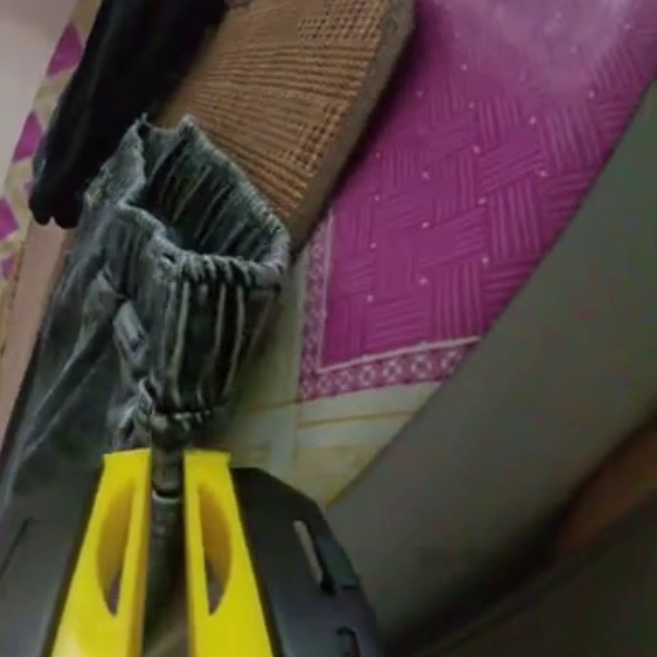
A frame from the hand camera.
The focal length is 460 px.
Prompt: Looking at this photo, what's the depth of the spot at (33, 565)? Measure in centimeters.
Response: 6.3cm

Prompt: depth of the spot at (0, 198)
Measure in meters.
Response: 1.763m

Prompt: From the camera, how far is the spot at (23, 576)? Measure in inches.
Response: 2.4in

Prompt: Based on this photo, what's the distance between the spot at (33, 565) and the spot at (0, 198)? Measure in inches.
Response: 90.1in

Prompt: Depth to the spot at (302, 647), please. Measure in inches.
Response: 2.4in

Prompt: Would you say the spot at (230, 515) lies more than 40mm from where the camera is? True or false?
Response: true

